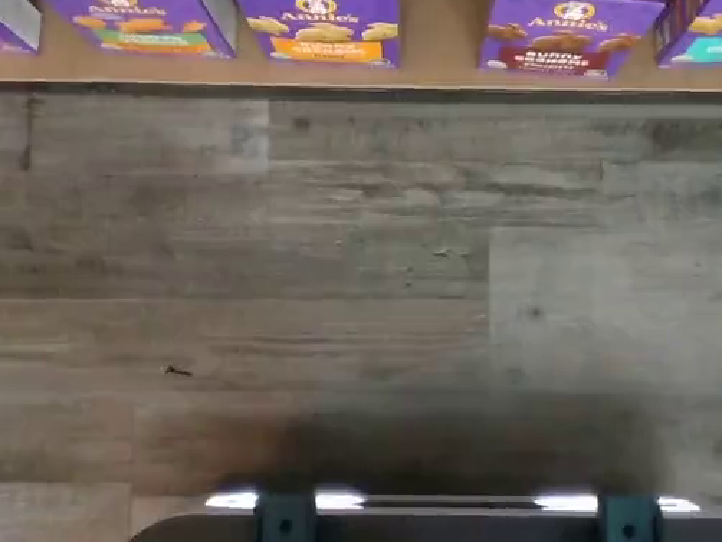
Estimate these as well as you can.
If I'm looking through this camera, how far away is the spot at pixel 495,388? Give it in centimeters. Around 94.1 cm.
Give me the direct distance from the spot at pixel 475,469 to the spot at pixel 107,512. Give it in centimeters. Around 39.9 cm.
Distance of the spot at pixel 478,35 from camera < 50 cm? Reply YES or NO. NO.
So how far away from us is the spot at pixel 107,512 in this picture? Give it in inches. Around 37.5 in.
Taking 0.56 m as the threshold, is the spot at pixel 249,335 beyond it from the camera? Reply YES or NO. YES.
